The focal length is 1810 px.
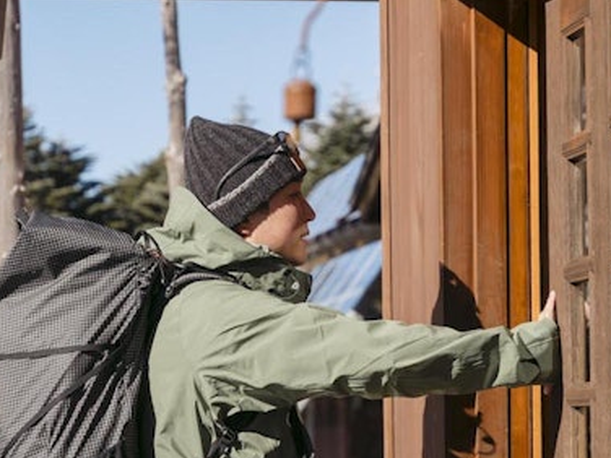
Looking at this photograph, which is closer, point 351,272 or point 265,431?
point 265,431

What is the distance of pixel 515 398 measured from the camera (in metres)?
4.91

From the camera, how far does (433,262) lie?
5065 mm

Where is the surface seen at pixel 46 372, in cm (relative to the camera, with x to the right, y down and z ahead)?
(-56, 31, 393)

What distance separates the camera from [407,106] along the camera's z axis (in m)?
5.47

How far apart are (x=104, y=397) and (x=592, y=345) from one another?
3.68 ft

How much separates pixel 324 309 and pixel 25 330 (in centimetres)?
67

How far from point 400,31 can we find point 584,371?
1690 millimetres

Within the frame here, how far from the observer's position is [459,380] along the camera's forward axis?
3.85 m

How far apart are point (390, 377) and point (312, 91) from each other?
762mm

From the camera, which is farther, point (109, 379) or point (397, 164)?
point (397, 164)

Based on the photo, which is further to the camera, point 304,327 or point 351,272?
point 351,272

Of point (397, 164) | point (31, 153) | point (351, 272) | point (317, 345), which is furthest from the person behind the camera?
point (31, 153)

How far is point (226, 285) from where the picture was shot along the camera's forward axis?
407cm

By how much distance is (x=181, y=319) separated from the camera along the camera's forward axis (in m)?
4.02

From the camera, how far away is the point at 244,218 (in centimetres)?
424

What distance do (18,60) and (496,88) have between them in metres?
8.98

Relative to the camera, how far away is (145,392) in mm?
4094

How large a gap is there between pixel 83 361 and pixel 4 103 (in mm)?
9720

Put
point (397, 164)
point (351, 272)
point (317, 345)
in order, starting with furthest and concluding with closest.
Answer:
point (351, 272), point (397, 164), point (317, 345)

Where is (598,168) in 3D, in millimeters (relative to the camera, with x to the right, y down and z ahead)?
(670, -139, 4131)

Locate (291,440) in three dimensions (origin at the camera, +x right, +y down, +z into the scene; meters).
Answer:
(-0.03, 0.48, 4.11)

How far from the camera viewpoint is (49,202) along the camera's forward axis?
31725mm
